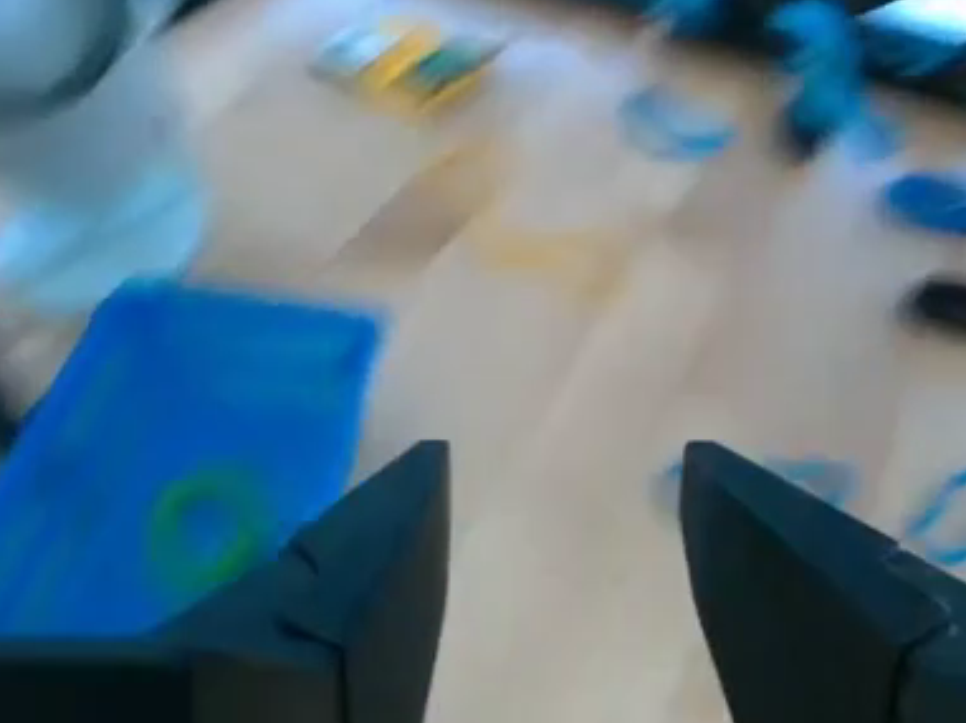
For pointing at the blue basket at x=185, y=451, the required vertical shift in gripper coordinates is down.
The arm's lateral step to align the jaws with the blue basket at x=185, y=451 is 13.8 cm to the left.
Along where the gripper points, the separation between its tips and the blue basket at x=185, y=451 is 21.1 cm.
